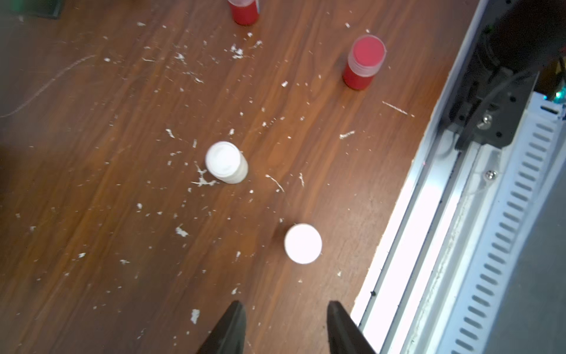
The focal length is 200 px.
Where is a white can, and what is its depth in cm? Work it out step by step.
Position in the image: (227, 164)
Endpoints: (214, 175), (239, 150)
Apparent size = √((239 − 214)² + (175 − 150)²) = 35 px
Actual size ≈ 3.3 cm
Depth = focal length × actual size ÷ apparent size = 200 × 3.3 ÷ 35 = 18.9 cm
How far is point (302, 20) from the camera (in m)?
0.245
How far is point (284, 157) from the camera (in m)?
0.225
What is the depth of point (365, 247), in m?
0.213
